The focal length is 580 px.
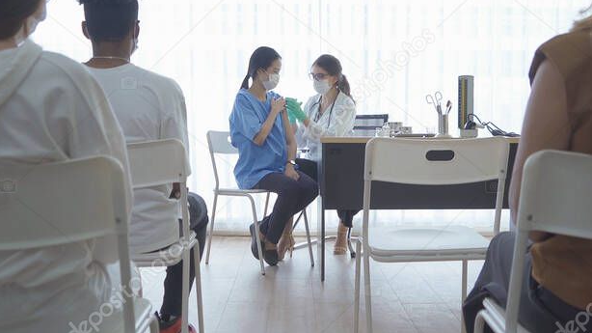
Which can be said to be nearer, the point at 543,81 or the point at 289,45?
the point at 543,81

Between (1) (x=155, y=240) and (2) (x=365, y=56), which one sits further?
(2) (x=365, y=56)

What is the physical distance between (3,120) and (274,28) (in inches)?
138

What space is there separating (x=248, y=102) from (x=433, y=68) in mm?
1634

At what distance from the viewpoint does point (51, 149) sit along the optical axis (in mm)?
933

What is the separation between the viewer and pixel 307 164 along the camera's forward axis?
12.4 feet

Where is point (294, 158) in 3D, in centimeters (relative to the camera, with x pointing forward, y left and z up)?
(359, 1, 5)

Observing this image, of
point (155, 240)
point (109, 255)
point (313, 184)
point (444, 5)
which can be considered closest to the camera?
point (109, 255)

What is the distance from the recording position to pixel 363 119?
3.51 meters

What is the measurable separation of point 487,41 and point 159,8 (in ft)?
8.08

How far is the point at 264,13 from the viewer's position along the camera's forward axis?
14.0 feet

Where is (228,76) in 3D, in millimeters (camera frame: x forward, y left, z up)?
(4311, 496, 670)

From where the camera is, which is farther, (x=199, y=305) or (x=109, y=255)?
(x=199, y=305)

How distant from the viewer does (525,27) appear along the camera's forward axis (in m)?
4.27

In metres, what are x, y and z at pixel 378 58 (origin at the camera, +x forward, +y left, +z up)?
(4.28, -0.62, 0.81)

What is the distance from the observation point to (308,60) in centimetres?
428

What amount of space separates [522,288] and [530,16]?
378 centimetres

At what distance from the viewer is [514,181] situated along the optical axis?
103 cm

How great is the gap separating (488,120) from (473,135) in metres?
1.70

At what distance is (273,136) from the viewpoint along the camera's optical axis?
3445mm

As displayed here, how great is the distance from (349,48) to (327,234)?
1374 mm

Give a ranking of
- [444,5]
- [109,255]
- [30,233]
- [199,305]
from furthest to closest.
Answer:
[444,5] > [199,305] > [109,255] > [30,233]

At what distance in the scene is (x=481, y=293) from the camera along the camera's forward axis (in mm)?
1166
